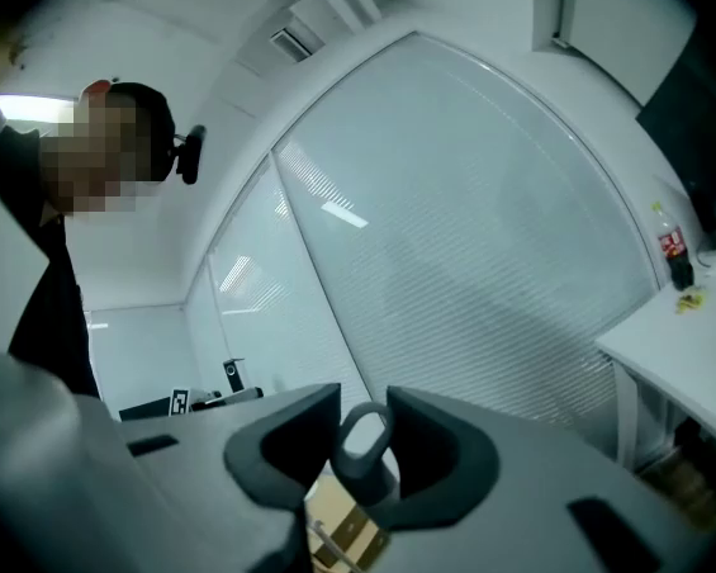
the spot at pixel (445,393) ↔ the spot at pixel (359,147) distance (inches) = 41.2
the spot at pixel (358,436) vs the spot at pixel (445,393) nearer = spot at pixel (445,393)
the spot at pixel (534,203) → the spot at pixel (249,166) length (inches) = 65.2
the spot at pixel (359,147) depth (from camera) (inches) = 29.2
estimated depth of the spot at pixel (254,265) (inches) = 44.0
